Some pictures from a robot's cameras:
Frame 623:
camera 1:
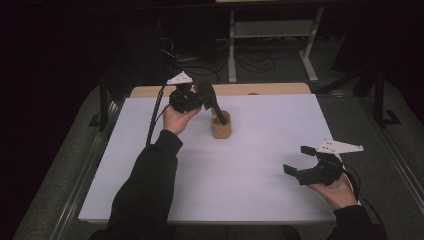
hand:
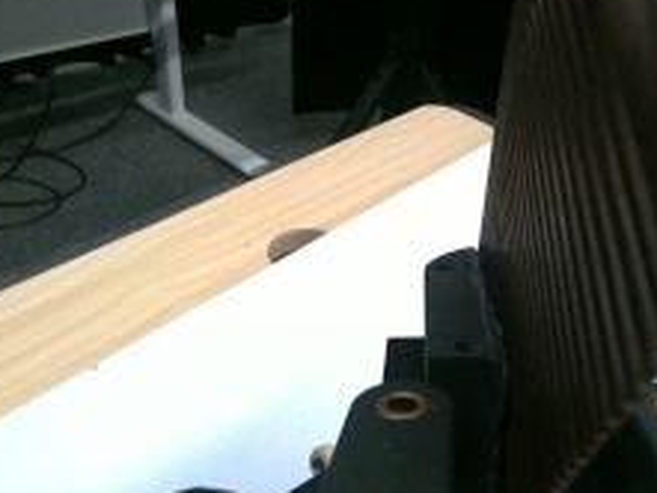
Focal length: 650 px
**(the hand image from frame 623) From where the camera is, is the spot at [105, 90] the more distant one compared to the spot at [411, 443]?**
yes

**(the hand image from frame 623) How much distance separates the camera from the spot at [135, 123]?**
approximately 1.85 m

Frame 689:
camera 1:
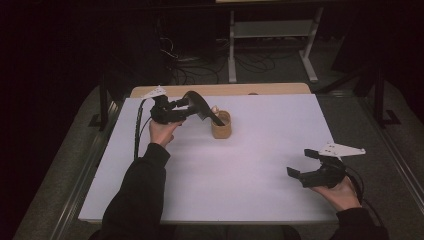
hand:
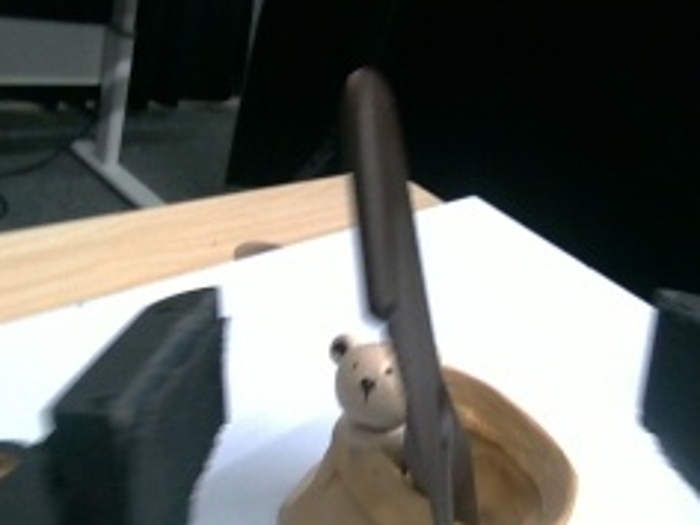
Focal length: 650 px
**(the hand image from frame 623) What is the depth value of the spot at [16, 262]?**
approximately 1.41 m

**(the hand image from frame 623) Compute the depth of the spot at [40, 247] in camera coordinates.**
approximately 1.45 m

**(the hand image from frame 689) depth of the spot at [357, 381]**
approximately 0.19 m

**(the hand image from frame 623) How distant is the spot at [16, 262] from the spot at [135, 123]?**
approximately 0.58 m

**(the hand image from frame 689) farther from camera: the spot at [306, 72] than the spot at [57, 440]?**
yes

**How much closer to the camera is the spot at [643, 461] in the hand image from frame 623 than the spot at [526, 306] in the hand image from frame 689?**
0.40 m

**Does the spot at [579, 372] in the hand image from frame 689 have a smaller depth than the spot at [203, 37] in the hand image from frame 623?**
yes

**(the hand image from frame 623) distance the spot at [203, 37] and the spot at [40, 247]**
approximately 1.07 m

